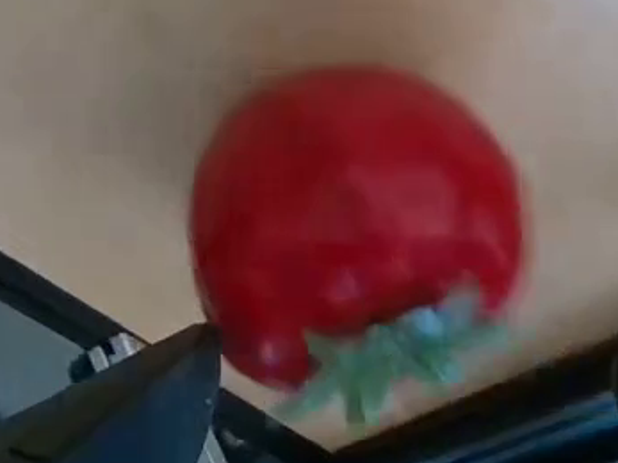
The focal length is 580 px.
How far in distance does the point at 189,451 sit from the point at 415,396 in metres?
0.151

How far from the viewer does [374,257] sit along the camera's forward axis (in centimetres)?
10.0

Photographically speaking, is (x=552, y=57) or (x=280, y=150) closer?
(x=280, y=150)

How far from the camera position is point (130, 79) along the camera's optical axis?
0.143m

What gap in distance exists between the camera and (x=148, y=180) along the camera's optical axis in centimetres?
16.3

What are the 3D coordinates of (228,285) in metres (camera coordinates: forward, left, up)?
(0.111, 0.015, -0.010)

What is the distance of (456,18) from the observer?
0.130 metres

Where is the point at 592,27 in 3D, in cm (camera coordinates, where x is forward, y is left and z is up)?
(13.0, -6.6, 4.8)

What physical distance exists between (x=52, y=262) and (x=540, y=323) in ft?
0.532

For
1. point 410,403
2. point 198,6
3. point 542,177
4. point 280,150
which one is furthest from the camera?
point 410,403

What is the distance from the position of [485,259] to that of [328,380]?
0.124ft

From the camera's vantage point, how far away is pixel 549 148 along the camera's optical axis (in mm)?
151

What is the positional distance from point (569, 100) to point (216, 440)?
0.176 metres

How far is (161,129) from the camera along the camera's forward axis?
15.2 centimetres

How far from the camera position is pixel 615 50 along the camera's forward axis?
0.133m

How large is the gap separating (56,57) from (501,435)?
0.197m

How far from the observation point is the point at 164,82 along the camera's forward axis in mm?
143

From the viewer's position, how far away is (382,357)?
0.109 m

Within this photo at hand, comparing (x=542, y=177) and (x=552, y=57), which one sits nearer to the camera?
(x=552, y=57)

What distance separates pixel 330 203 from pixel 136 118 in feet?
0.232

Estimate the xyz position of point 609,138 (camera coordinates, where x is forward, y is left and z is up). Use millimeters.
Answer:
(148, -81, 25)

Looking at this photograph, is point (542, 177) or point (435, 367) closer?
point (435, 367)

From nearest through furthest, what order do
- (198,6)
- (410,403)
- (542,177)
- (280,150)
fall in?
(280,150) < (198,6) < (542,177) < (410,403)
